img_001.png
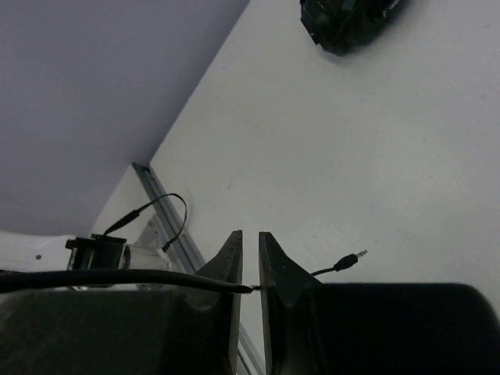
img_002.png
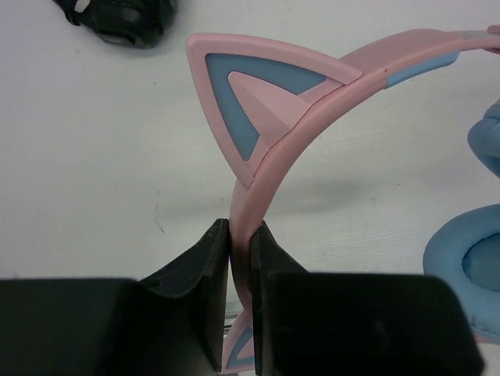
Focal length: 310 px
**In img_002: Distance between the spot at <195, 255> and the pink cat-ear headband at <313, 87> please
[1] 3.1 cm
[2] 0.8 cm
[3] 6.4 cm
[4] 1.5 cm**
3

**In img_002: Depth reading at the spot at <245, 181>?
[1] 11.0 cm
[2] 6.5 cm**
1

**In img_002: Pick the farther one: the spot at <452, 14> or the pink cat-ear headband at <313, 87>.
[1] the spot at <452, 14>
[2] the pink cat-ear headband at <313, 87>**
1

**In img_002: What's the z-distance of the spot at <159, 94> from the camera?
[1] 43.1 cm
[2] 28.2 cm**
1

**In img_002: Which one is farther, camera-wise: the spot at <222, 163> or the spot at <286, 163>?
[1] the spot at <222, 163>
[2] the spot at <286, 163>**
1

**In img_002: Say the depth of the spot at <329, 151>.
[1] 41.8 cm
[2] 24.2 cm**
1

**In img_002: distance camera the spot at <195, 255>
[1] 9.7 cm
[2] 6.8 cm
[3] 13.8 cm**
1

